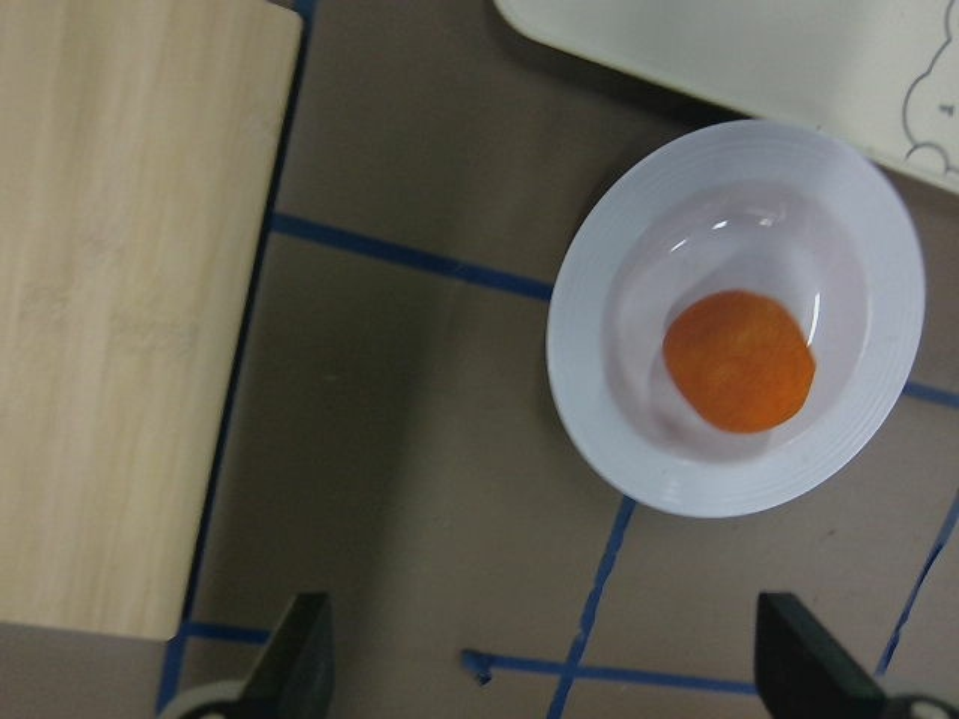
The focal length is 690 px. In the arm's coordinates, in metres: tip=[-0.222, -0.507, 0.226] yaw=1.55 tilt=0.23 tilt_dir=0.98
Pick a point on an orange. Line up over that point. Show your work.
Orange: at (737, 355)
Going straight down, the gripper lands at: (426, 373)
Gap right in the image ≈ 0.147 m
Gap up in the image ≈ 0.015 m
Image right, in the arm's axes = (cos(yaw), sin(yaw)) = (cos(1.55), sin(1.55)) = (0.021, 1.000)
Image up, in the arm's axes = (-sin(yaw), cos(yaw)) = (-1.000, 0.021)
Move = gap right · image right + gap up · image up = 0.147 · (0.021, 1.000) + 0.015 · (-1.000, 0.021) = (-0.012, 0.147) m
New position = tip + move = (-0.222, -0.507) + (-0.012, 0.147) = (-0.234, -0.360) m
Distance to move = √((-0.012)² + 0.147²) = 0.147 m
Lined up before the move (within 0.02 m)? 0.147 ≥ 0.02, so no
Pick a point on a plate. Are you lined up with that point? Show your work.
Plate: at (767, 208)
Going straight down, the gripper lands at: (426, 373)
Gap right in the image ≈ 0.184 m
Gap up in the image ≈ 0.084 m
Image right, in the arm's axes = (cos(yaw), sin(yaw)) = (cos(1.55), sin(1.55)) = (0.021, 1.000)
Image up, in the arm's axes = (-sin(yaw), cos(yaw)) = (-1.000, 0.021)
Move = gap right · image right + gap up · image up = 0.184 · (0.021, 1.000) + 0.084 · (-1.000, 0.021) = (-0.080, 0.186) m
New position = tip + move = (-0.222, -0.507) + (-0.080, 0.186) = (-0.302, -0.321) m
Distance to move = √((-0.080)² + 0.186²) = 0.202 m
Lined up (within 0.02 m)? 0.202 ≥ 0.02, so no
